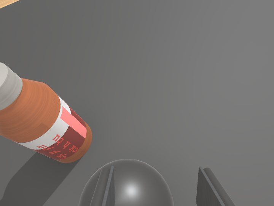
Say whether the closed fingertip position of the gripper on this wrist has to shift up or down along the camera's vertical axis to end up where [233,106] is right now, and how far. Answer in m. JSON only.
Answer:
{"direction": "up", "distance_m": 0.039}

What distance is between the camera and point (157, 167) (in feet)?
0.577

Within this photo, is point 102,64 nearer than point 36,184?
No

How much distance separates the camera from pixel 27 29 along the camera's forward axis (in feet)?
1.105

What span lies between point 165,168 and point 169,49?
150 millimetres

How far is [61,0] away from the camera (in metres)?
0.366

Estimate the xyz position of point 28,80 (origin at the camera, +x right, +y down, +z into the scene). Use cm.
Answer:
(-7.9, -1.7, 13.9)

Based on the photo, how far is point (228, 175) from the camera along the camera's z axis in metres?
0.162

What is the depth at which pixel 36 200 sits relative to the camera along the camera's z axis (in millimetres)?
182

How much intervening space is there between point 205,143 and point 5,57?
32.8 cm

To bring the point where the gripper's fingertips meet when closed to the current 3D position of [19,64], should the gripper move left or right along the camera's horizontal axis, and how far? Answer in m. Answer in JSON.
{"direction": "left", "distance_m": 0.191}

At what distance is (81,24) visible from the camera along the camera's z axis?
1.033 feet

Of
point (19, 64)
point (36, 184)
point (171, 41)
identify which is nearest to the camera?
point (36, 184)

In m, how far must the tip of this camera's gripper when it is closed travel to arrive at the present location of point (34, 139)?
0.096

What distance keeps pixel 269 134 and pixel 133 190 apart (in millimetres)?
139

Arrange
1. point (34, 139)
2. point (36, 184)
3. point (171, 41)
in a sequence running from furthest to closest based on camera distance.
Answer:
point (171, 41) → point (36, 184) → point (34, 139)

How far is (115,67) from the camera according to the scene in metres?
0.250

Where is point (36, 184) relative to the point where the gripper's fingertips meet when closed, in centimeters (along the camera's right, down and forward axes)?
(-11.1, 3.9, 9.2)

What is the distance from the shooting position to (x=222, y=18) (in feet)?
0.846

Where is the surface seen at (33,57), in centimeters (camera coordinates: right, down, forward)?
(-16.1, -7.1, 29.4)

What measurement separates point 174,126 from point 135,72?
0.088 m

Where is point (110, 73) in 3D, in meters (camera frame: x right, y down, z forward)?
(-0.035, -0.039, 0.247)

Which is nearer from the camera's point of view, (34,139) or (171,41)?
(34,139)

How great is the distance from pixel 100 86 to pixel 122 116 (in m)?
0.054

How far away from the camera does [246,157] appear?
16.6 cm

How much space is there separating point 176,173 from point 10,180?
0.170 meters

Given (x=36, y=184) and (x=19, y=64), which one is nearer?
(x=36, y=184)
